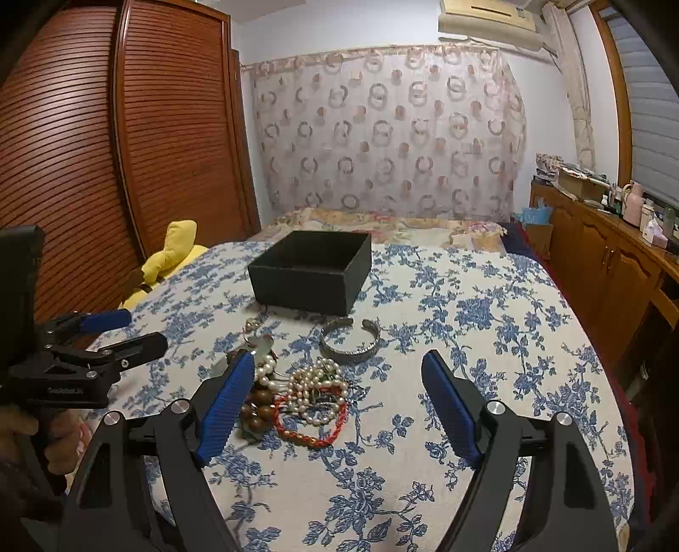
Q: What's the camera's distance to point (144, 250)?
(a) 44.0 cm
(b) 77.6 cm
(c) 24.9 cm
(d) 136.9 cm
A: b
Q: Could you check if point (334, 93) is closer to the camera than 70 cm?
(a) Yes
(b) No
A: b
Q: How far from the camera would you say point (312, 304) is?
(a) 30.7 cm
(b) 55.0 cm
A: a
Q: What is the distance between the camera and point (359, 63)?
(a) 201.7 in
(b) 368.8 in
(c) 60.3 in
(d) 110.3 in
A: c
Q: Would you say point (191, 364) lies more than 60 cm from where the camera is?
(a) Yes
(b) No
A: b
